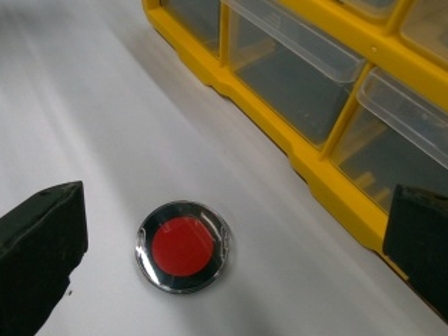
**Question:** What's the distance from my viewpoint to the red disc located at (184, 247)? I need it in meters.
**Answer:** About 0.200 m

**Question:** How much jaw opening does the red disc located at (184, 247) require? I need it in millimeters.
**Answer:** About 41 mm

